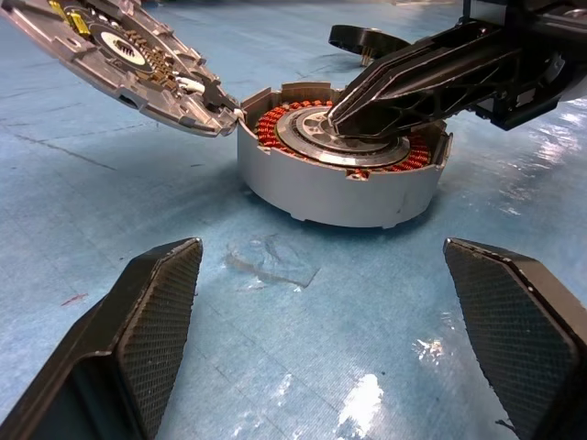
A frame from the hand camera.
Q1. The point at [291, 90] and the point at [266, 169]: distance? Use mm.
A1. Estimated: 63mm.

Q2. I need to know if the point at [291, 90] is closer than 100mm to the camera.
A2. Nope

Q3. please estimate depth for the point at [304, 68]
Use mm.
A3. Somewhere near 344mm.

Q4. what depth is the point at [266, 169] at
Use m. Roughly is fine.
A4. 0.13m or so.

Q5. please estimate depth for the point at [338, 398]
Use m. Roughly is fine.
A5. It's about 0.09m away.

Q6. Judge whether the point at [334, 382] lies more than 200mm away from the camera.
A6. Nope

